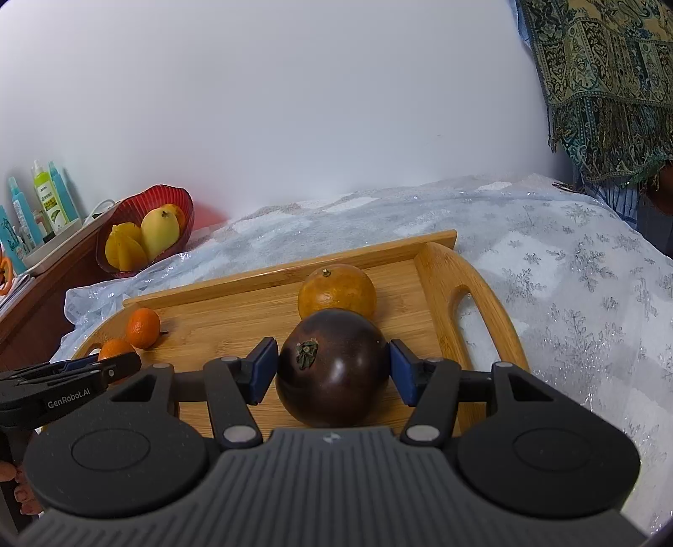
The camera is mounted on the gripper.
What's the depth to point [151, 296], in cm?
32.0 cm.

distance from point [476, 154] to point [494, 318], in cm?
Around 48.3 cm, point to point.

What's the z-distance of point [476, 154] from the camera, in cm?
Looks like 52.6 cm.

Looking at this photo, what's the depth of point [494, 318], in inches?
Point [494, 318] sits about 6.1 in away.

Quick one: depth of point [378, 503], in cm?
The depth is 3.9 cm.

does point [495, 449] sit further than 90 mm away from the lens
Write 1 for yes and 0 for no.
0

